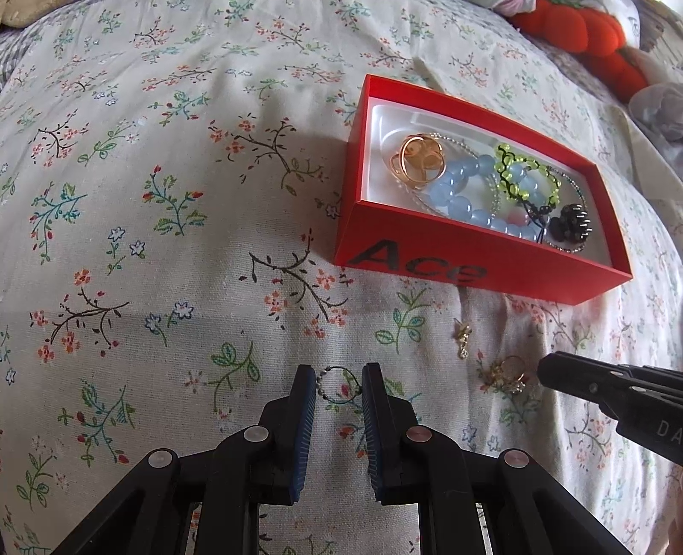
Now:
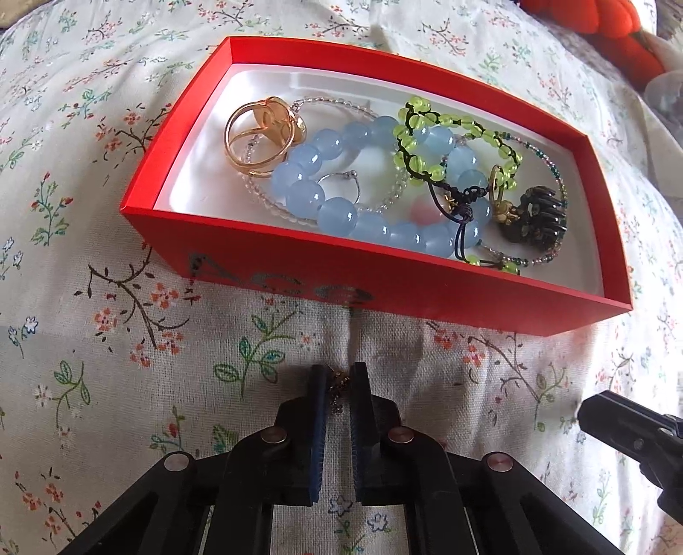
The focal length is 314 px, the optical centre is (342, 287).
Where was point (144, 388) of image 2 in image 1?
[320, 356]
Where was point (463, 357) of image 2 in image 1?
[531, 317]
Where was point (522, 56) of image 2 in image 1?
[529, 85]
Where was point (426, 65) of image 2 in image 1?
[502, 118]
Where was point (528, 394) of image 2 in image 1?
[569, 343]
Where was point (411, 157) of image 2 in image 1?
[510, 184]
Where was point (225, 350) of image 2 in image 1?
[383, 319]
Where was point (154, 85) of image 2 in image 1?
[255, 97]
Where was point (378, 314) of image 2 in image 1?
[476, 290]
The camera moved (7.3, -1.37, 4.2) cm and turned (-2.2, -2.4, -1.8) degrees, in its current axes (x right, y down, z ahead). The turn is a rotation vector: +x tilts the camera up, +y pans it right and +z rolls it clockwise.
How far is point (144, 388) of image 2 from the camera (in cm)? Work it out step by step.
Same point in image 1: (320, 356)
Lens distortion: too large to triangulate
Depth by eye ≈ 10.1 cm
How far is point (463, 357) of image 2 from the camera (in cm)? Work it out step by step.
Same point in image 1: (531, 317)
Lens distortion: too large to triangulate
Depth by eye ≈ 12.5 cm
